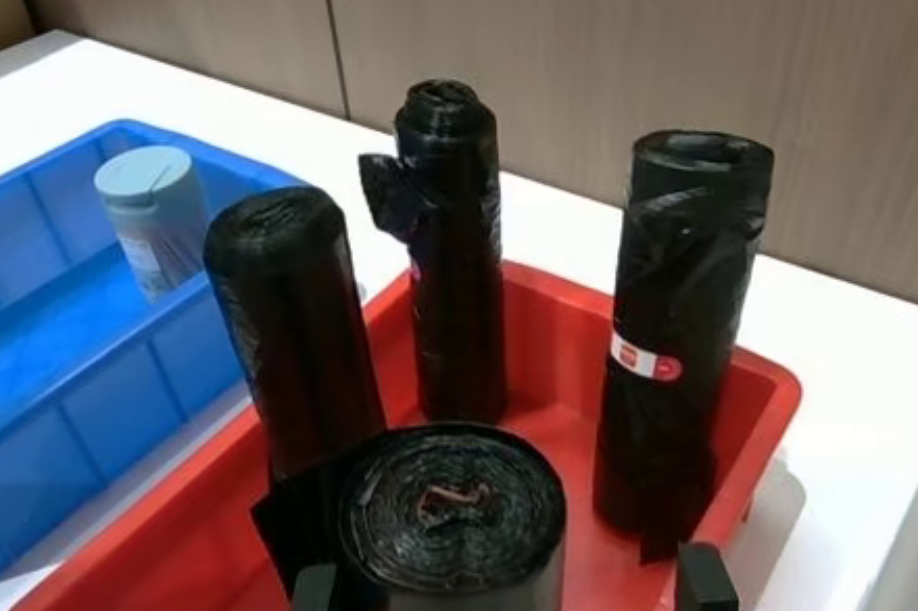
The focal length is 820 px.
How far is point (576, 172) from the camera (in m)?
0.539
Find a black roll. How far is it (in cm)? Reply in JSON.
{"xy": [691, 232], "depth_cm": 25.6}
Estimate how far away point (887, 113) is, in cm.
40.5
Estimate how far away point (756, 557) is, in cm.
34.1
